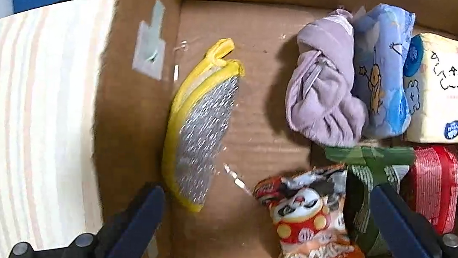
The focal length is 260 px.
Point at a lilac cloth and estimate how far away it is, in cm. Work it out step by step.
Location: (322, 109)
Edges: (311, 22), (331, 145)
Size in the image = √((331 − 311)² + (145 − 22)²) = 125 px
True size ≈ 9.2 cm
Depth = focal length × true size / size in the image = 260 × 9.2 / 125 = 19.1 cm
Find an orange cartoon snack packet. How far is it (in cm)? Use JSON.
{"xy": [305, 203], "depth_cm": 17.6}
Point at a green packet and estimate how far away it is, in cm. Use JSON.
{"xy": [371, 165], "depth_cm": 18.0}
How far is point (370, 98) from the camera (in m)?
0.177
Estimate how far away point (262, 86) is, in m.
0.226
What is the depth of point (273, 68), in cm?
22.8
